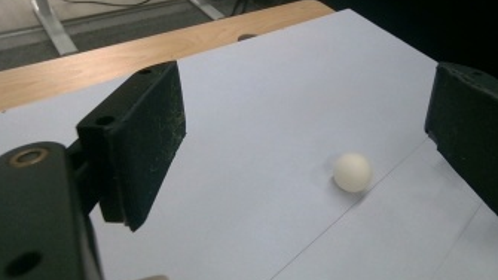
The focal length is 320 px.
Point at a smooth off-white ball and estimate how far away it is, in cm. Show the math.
Location: (351, 167)
Endpoints: (333, 172), (372, 172)
Size in the image = 372 − 333 = 39 px
True size ≈ 3.9 cm
Distance = focal length × true size / size in the image = 320 × 3.9 / 39 = 32.0 cm
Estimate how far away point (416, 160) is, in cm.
39.8
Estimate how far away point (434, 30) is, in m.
1.239
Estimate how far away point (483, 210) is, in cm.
36.0
